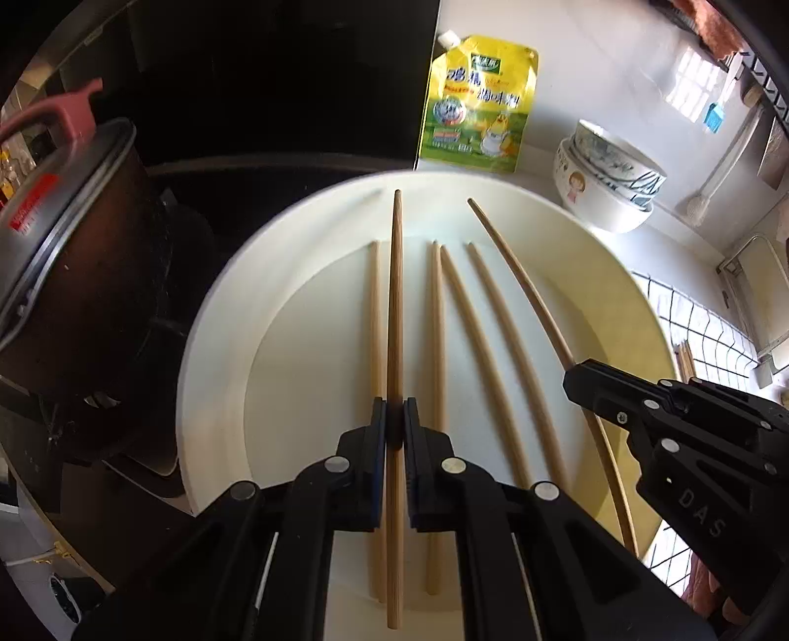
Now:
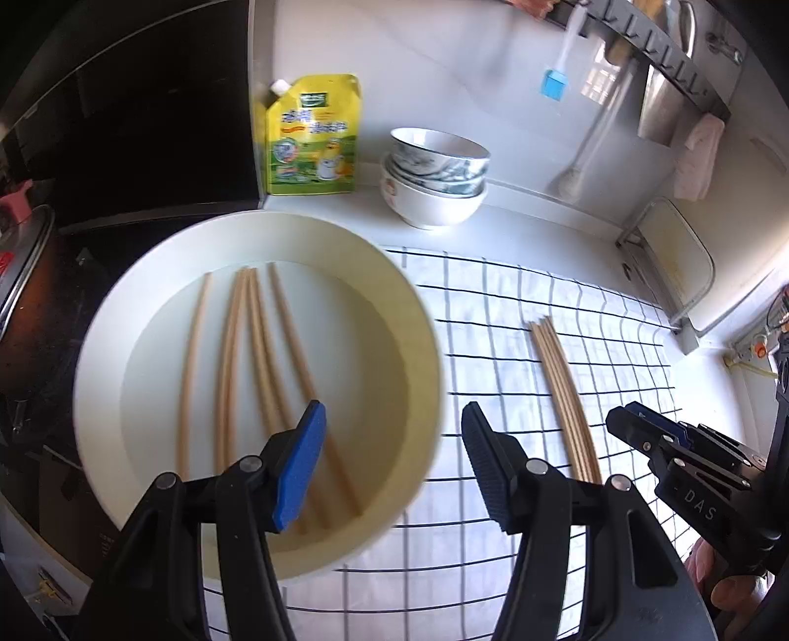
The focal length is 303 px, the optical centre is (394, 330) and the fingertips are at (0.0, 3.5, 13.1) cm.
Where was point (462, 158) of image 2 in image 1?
[656, 173]
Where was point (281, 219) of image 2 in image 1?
[498, 193]
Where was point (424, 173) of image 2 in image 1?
[619, 178]
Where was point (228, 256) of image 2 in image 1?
[409, 224]
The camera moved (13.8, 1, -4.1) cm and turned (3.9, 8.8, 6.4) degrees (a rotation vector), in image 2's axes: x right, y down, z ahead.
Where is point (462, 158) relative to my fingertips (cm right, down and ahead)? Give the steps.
Same point in image 1: (656, 173)
Lens distortion: too large to triangulate
Estimated depth ≈ 26.7 cm
Right of the camera ≈ 7.0 cm
Down from the camera ≈ -17.6 cm
Offset = (right, down, depth) − fingertips = (7.0, -17.6, 26.7) − (0.0, 3.5, 13.1) = (7.0, -21.1, 13.6) cm
Would closing now pinch that exact spot? no
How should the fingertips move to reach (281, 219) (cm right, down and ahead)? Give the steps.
Same point in image 1: (498, 193)
Lens distortion: too large to triangulate
Estimated depth ≈ 24.8 cm
Right of the camera ≈ -10.2 cm
Down from the camera ≈ -10.2 cm
Offset = (right, down, depth) − fingertips = (-10.2, -10.2, 24.8) − (0.0, 3.5, 13.1) = (-10.2, -13.7, 11.7) cm
Would closing now pinch that exact spot? no
